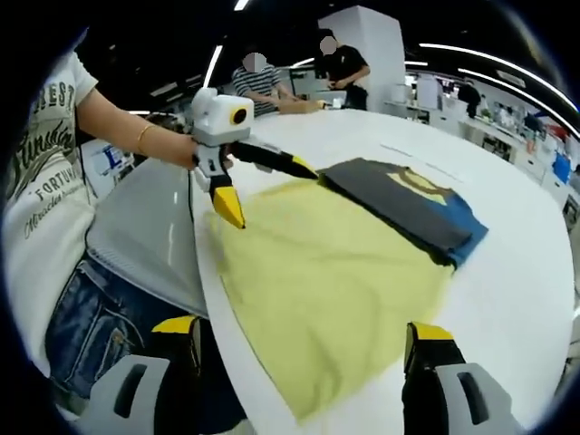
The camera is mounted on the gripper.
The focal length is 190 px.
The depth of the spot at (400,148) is 506 millimeters.
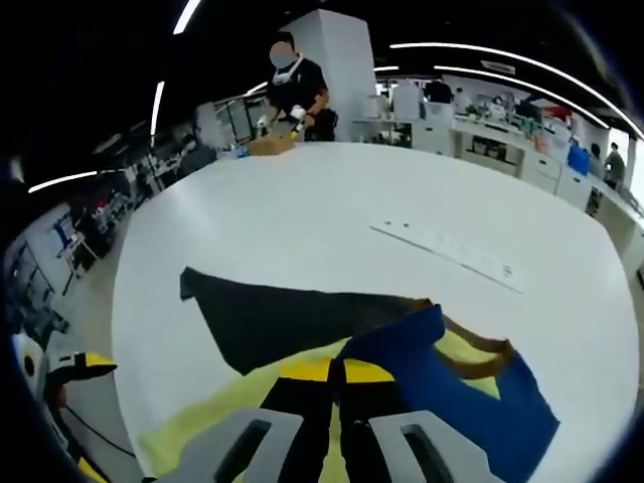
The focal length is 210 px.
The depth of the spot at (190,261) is 393 millimeters.
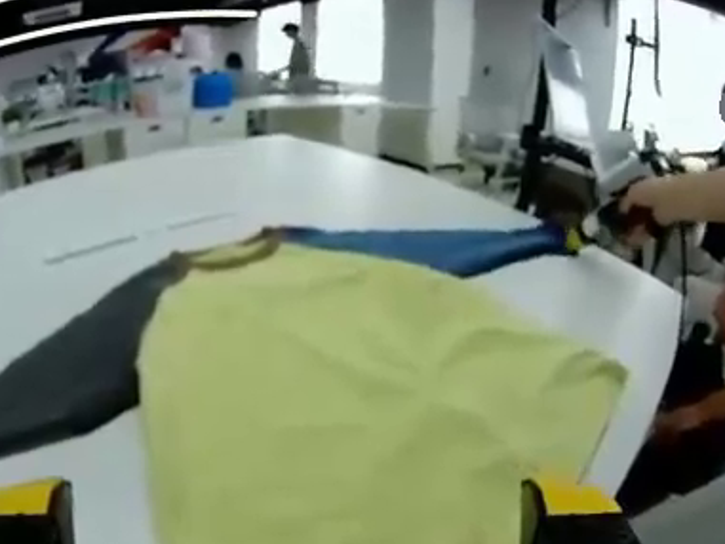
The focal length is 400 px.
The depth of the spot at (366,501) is 200 millimeters.
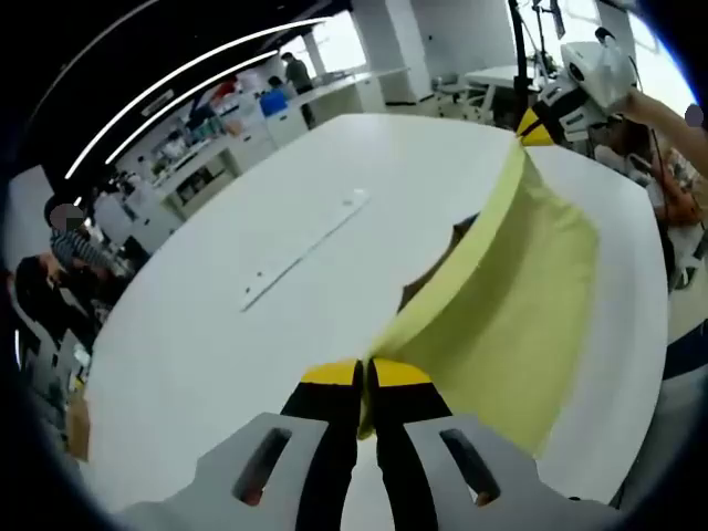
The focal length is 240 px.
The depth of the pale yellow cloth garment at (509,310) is 198 millimeters.
